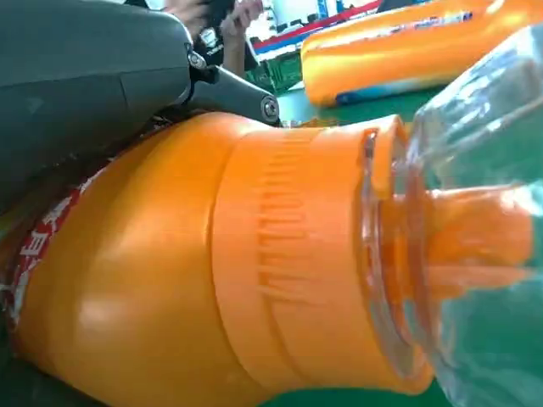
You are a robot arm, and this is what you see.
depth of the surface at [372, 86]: 46.4 centimetres.
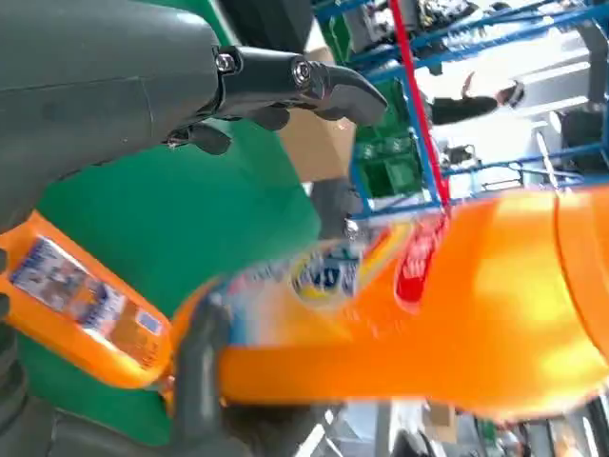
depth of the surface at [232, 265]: 65.4 centimetres.
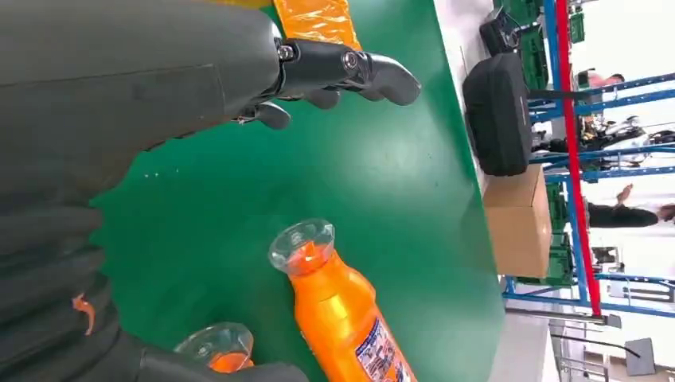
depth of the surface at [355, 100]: 43.6 centimetres.
